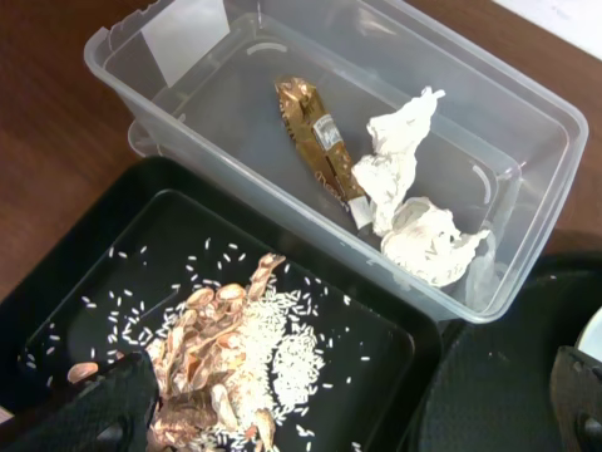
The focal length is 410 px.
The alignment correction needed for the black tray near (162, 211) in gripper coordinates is 15.9 cm left and 6.3 cm down.
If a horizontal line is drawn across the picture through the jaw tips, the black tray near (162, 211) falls above it.
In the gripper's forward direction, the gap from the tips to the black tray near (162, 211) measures 23.4 cm.
